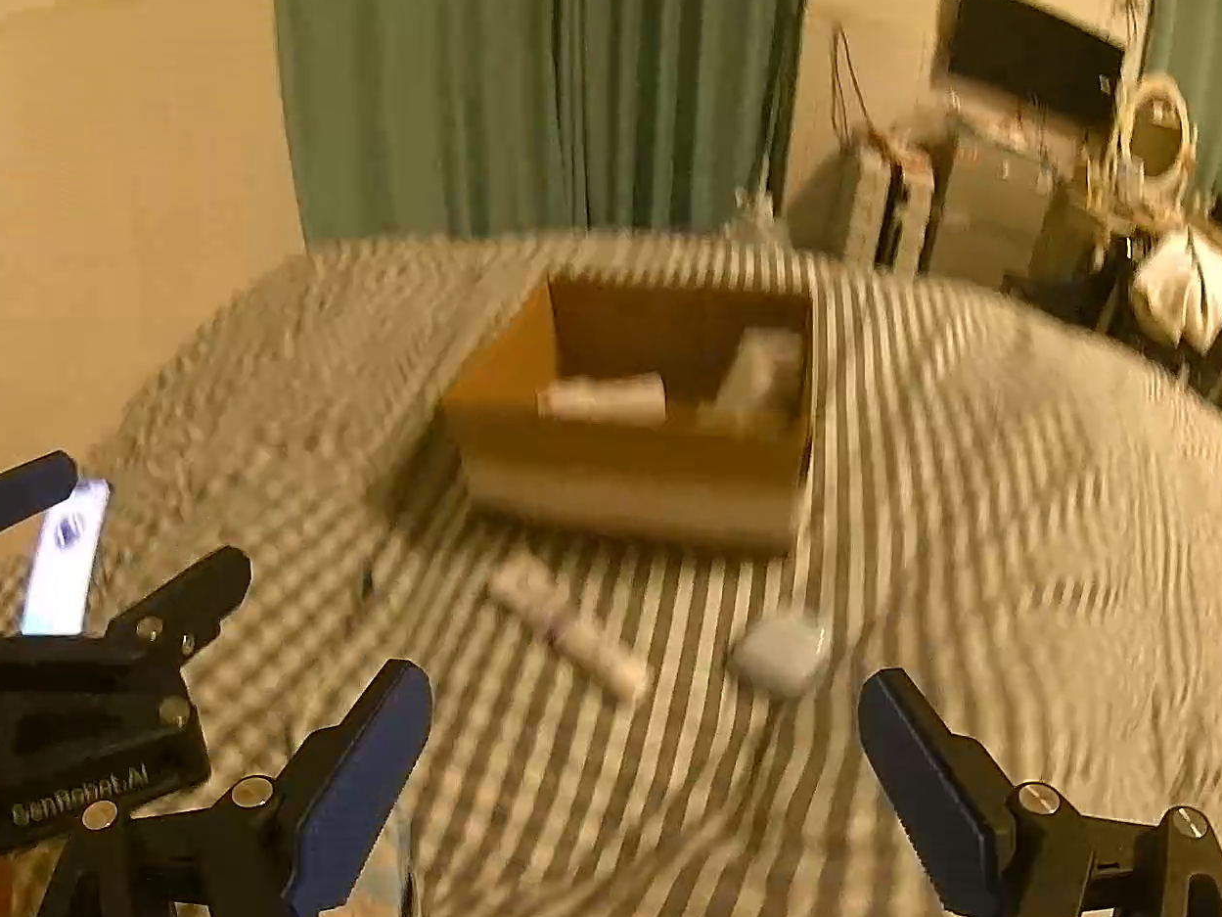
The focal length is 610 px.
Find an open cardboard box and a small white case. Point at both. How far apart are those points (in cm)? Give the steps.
Open cardboard box: at (638, 475), depth: about 34.6 cm
Small white case: at (783, 653), depth: about 33.1 cm
Offset in the image plane: about 13.0 cm
Depth offset = 34.6 - 33.1 = 1.5 cm
Total distance = sqrt(offset in the image plane^2 + depth offset^2) = sqrt(13.0^2 + 1.5^2) = 13.1 cm
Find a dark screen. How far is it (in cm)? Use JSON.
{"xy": [1029, 54], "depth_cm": 143.6}
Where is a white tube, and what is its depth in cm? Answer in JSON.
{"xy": [574, 631], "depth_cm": 33.1}
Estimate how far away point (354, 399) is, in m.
0.450
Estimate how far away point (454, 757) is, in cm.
27.8
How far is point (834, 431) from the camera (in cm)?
47.4
